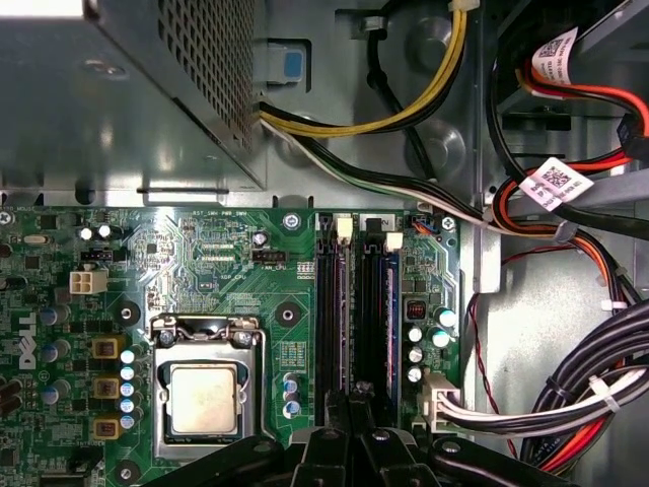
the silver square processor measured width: 3.0 centimeters.
